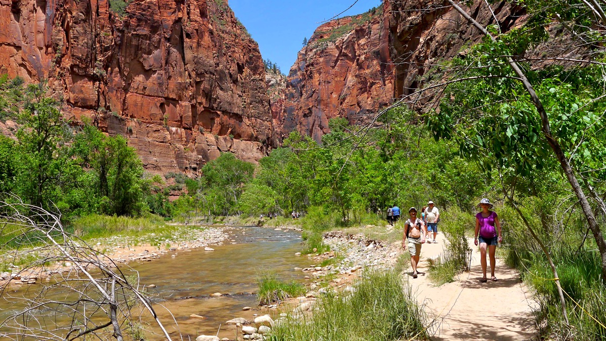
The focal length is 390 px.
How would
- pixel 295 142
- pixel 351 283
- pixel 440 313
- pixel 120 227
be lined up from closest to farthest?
pixel 440 313
pixel 351 283
pixel 120 227
pixel 295 142

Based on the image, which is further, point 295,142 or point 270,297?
point 295,142

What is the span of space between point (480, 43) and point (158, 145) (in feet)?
250

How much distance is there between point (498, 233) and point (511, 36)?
385 centimetres

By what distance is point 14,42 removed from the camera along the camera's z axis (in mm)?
60562

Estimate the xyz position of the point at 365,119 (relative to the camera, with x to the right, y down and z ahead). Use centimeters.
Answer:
(90, -73, 559)

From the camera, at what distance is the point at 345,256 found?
14.1 m

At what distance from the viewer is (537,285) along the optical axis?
207 inches

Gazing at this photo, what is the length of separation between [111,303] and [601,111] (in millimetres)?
5418

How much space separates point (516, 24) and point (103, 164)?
3198cm

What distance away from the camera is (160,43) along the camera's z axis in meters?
77.8

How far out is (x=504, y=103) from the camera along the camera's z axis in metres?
3.91

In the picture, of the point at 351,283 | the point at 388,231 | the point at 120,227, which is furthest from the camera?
the point at 120,227

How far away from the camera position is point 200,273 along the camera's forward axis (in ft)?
42.0

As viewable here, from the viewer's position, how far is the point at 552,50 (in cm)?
555

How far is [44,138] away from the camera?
20.0 meters

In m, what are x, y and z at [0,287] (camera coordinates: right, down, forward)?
(-7.20, 2.79, 9.30)

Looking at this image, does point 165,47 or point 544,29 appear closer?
point 544,29

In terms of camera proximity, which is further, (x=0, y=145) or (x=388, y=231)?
(x=0, y=145)

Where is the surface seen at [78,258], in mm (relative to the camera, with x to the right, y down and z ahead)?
(-1709, 667, 2967)

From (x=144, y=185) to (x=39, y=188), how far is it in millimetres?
17158

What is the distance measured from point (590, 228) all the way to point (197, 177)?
7592 cm

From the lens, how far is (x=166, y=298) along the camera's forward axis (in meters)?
9.14
